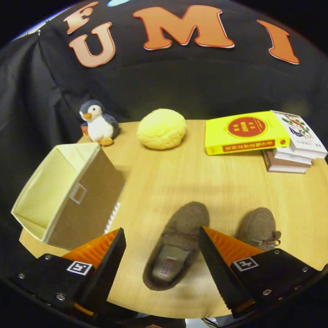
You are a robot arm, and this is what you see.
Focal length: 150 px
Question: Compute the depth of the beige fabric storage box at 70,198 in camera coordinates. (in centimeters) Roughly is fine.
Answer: approximately 23 centimetres

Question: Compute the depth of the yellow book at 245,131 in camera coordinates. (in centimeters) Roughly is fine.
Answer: approximately 41 centimetres

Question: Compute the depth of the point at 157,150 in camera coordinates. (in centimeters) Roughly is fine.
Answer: approximately 54 centimetres

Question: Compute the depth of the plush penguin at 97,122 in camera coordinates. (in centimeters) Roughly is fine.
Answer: approximately 56 centimetres

